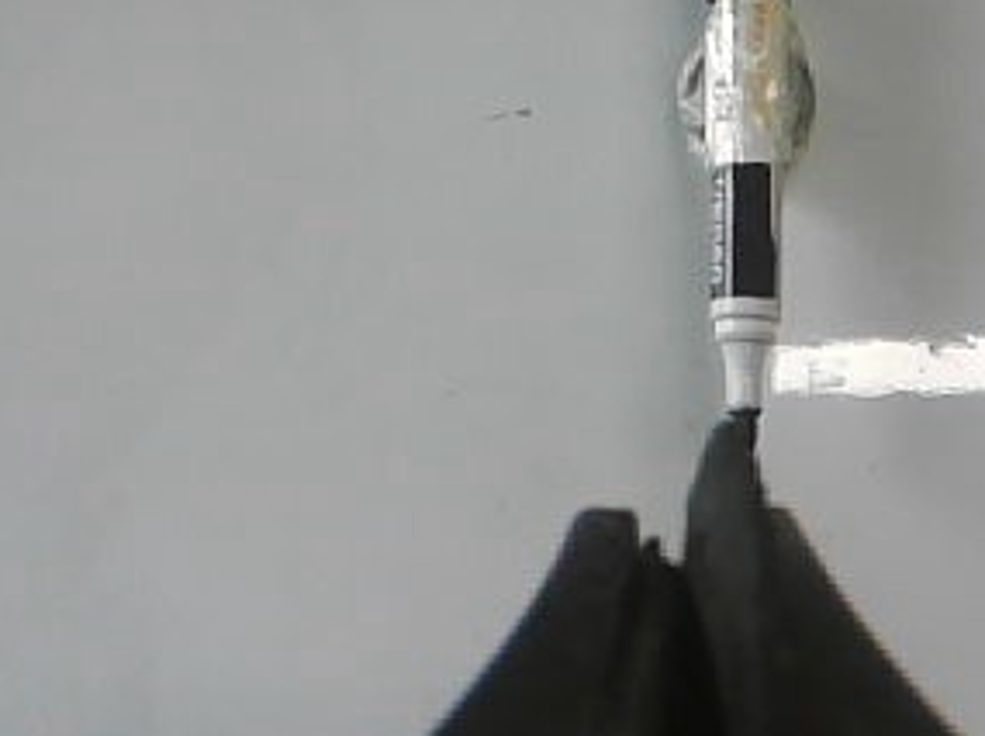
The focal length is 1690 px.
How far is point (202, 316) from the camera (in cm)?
36.4
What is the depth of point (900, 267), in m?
0.364
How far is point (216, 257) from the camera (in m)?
0.366
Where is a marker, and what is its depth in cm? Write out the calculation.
Position in the image: (744, 84)
Endpoints: (682, 114), (810, 114)
Apparent span = 810 - 682 = 128 px
Actual span ≈ 2.8 cm
Distance from the camera = focal length × actual span / apparent span = 1690 × 2.8 / 128 = 37.0 cm
